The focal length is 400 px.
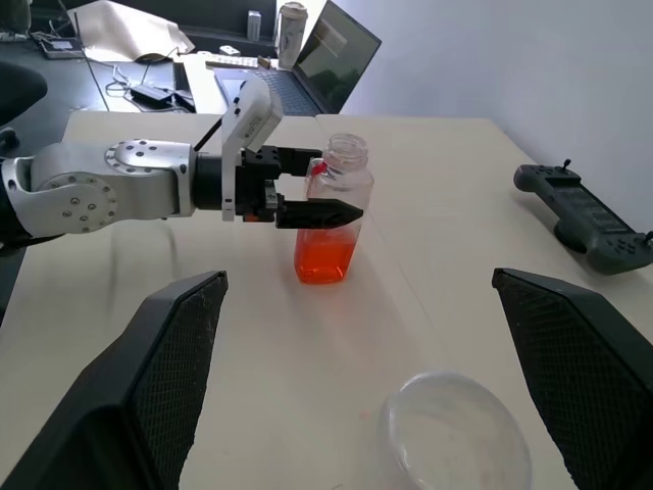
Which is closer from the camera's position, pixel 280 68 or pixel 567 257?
pixel 567 257

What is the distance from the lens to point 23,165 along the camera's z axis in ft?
0.99

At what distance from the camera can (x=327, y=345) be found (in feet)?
1.24

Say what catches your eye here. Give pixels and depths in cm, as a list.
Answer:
- orange-red drink (328, 255): 41.2 cm

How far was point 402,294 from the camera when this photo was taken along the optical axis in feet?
1.45

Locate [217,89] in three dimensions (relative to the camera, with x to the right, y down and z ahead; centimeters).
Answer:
(-29.4, -43.1, 110.3)

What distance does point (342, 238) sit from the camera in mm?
400

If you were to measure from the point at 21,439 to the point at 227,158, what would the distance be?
0.25m

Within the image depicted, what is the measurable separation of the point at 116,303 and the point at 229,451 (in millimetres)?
170

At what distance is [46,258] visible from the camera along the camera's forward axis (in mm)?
384

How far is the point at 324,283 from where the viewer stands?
43.4 cm

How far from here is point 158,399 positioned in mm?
64

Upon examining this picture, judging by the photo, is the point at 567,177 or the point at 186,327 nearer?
the point at 186,327

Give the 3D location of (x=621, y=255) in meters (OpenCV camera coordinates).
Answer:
(0.358, 0.013, 0.480)

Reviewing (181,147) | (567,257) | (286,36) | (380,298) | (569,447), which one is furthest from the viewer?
(286,36)

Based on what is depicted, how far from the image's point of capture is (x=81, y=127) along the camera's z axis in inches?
22.28
